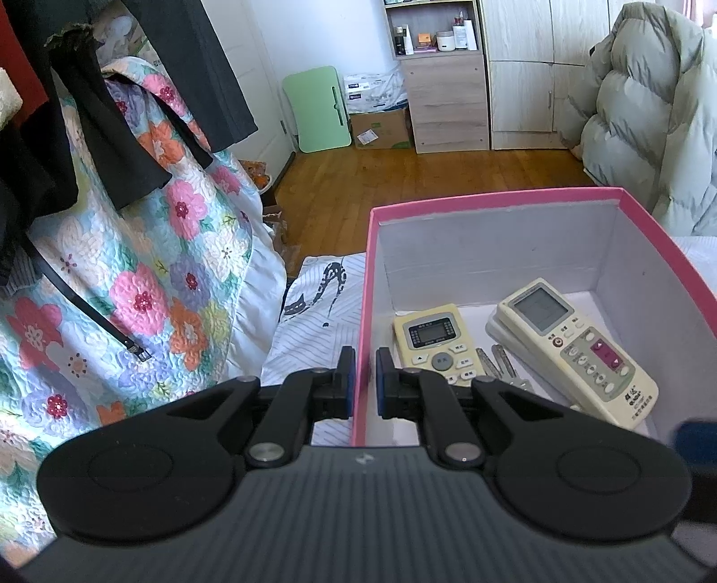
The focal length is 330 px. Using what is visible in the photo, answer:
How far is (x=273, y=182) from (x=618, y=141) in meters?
1.842

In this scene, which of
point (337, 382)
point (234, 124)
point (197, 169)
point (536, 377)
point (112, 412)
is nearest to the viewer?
point (337, 382)

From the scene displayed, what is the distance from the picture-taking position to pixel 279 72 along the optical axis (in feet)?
6.296

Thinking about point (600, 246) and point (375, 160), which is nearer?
point (600, 246)

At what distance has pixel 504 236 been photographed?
23.3cm

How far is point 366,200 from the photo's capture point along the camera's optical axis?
167.5 centimetres

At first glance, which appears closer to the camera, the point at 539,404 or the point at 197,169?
the point at 539,404

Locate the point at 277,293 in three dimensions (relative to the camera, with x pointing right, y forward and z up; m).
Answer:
(-0.277, 1.085, -0.051)

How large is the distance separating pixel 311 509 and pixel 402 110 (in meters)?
2.071

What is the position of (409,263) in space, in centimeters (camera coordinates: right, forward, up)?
(3.8, 25.6, 1.1)

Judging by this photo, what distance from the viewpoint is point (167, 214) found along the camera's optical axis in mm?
779

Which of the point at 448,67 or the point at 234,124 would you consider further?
the point at 448,67

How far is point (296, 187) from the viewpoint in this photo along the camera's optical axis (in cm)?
194.0

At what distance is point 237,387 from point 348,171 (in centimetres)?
198.2

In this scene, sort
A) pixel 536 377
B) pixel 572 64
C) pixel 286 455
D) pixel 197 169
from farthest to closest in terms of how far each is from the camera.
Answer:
pixel 572 64 → pixel 197 169 → pixel 536 377 → pixel 286 455

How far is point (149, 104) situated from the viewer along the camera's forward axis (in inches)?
26.73

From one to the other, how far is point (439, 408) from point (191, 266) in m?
0.920

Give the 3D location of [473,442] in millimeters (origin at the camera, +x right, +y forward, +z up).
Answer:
(23, 61, -34)

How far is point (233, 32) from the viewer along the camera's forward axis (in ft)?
4.744

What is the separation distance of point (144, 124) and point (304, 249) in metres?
0.924

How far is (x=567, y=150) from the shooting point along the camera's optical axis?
167.9cm

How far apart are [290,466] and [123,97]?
3.121ft

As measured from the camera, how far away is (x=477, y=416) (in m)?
0.080
